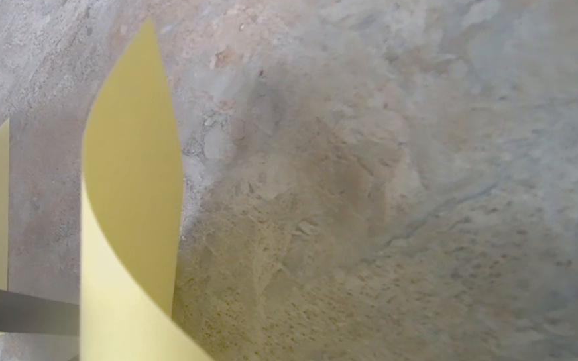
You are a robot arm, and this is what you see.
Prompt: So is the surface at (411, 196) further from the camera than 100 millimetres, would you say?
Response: yep

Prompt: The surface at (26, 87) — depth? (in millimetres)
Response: about 285 millimetres

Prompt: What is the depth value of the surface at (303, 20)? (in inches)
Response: about 6.5 inches

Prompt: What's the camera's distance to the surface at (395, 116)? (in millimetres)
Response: about 141 millimetres

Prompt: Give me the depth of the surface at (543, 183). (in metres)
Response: about 0.120 metres

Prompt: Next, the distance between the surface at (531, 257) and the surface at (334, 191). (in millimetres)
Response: about 50 millimetres

